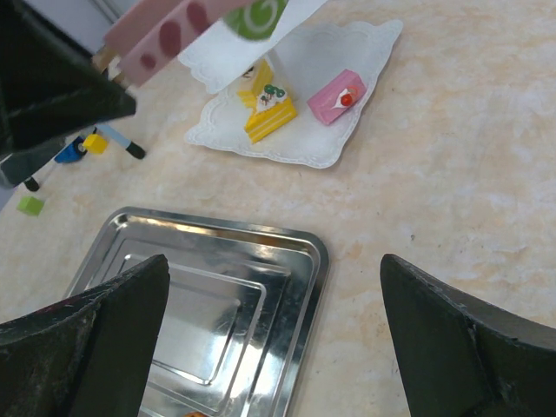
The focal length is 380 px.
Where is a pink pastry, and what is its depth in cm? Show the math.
Position in the image: (344, 91)
Opposite edges: (314, 115), (360, 78)
Apparent size = sqrt((360 - 314)^2 + (115 - 78)^2) = 59 px
Physical size: about 6.9 cm
Depth = focal length * physical size / apparent size = 380 * 6.9 / 59 = 44.4 cm
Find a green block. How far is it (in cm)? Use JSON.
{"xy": [31, 204], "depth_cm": 63.7}
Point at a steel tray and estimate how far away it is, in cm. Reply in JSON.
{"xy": [247, 268], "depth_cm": 41.7}
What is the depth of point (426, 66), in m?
0.47
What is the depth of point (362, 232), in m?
0.39
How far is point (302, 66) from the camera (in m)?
0.54
